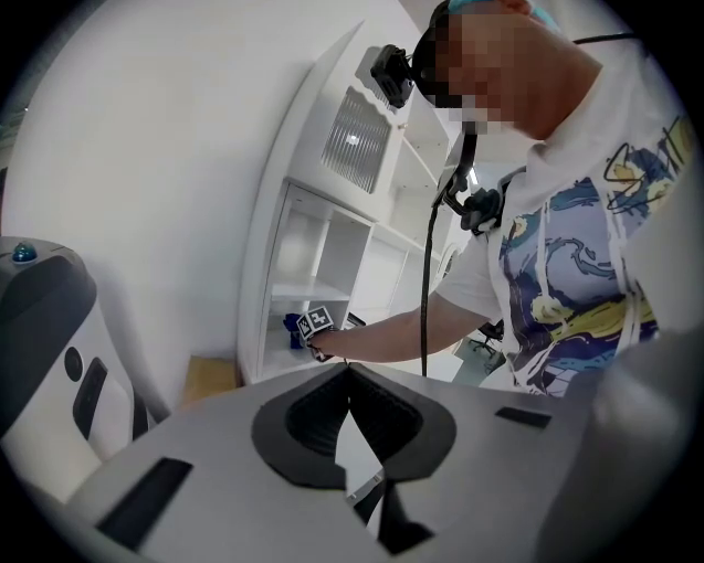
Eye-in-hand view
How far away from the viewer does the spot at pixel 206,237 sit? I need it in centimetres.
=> 39.4 cm.
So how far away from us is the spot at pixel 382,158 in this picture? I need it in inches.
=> 16.2 in.
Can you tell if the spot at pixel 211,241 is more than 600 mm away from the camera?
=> No.
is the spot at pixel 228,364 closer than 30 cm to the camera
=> No.
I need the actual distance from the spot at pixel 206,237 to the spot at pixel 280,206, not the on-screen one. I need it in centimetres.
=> 30.2 cm.
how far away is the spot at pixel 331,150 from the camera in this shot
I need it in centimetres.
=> 32.0 cm.
